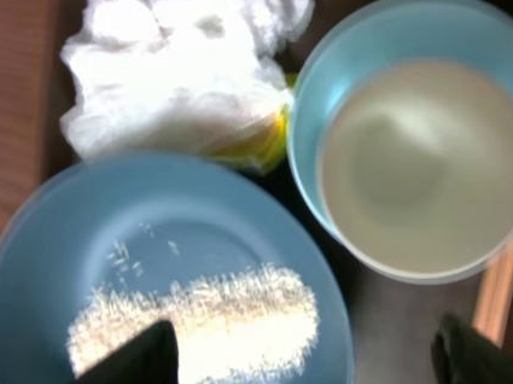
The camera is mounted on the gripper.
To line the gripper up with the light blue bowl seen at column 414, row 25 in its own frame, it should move 5.0 centimeters to the right and 7.2 centimeters up.
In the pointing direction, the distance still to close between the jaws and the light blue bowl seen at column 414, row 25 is 11.9 centimeters.
